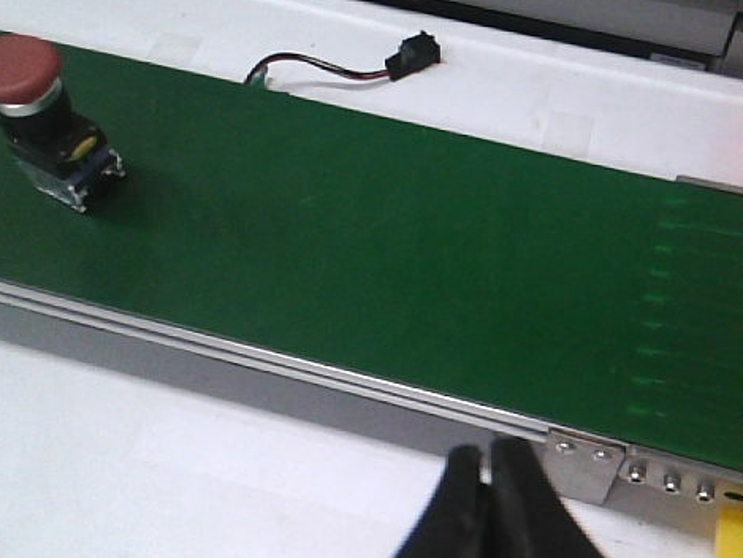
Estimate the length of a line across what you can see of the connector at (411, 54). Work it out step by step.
Actual span ≈ 3.8 cm
Edge pixels: (386, 67), (435, 44)
Apparent span = √((435 - 386)² + (67 - 44)²) = 54 px
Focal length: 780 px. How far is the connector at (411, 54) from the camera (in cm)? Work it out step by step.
Depth = focal length × actual span / apparent span = 780 × 3.8 / 54 = 54.9 cm
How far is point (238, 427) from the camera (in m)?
0.40
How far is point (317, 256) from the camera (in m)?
0.37
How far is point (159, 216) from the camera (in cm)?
37.7
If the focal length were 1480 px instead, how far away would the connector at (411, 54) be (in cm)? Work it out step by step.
Depth = focal length × actual span / apparent span = 1480 × 3.8 / 54 = 104.1 cm
